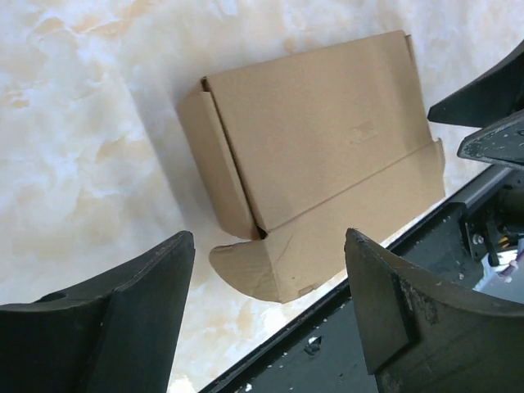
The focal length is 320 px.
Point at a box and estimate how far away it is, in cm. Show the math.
Pixel: (312, 143)
Opposite edges: (289, 55), (342, 269)
Size in the image = √((342 - 289)² + (269 - 55)²) = 220 px
True size ≈ 13.9 cm
Depth = focal length · true size / size in the image = 320 · 13.9 / 220 = 20.2 cm
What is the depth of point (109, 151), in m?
0.19
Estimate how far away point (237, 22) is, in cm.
22.7
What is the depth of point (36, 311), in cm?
5.0
